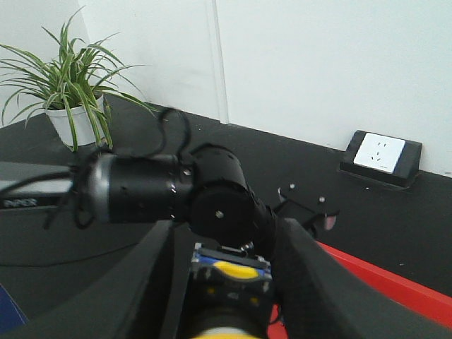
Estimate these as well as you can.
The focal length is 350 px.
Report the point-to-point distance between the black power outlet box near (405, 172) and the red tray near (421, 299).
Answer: 328 mm
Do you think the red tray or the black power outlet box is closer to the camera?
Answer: the red tray
